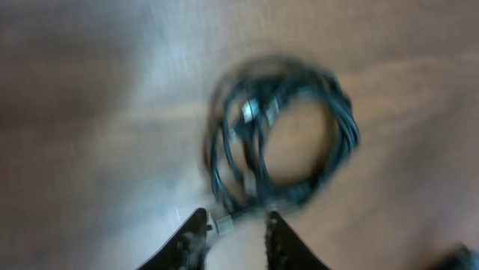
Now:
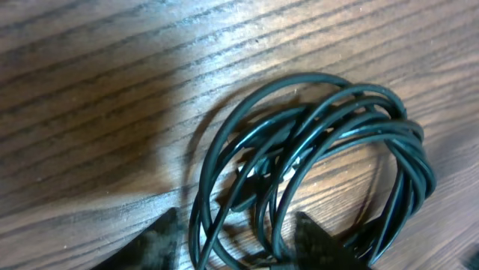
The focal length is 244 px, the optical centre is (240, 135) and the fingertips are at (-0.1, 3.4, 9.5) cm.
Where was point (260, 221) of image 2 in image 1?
[251, 147]
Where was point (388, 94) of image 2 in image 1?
[331, 74]
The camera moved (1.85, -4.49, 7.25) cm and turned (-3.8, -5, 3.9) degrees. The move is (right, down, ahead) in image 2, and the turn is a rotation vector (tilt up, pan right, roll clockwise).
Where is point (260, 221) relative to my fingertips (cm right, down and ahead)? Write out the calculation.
In image 1: (251, 147)
Lens distortion: small
Corrected for the turn = (251, 147) rotated by (3.8, 5, -3.9) degrees = (273, 129)
Shift in y = 129 − 221 = -92 px
Pixels from centre = 129 − 135 = -6 px
Depth = (focal length × move down − pixels from centre × move ahead) ÷ shift = (244 × (-4.49) − (-6) × 7.25) ÷ (-92) = (-1095.56 − (-43.5)) ÷ (-92) = -1052.06 ÷ (-92) = 11.4 cm
Right of the camera = (x − centre x) × depth ÷ focal length = (260 − 240) × 11.4 ÷ 244 = 0.9 cm
Down from the camera = (y − centre y) × depth ÷ focal length = (221 − 135) × 11.4 ÷ 244 = 4.0 cm
Offset = (right, down, depth) − fingertips = (0.9, 4.0, 11.4) − (-0.1, 3.4, 9.5) = (1.0, 0.6, 1.9) cm
Between the fingers? maybe
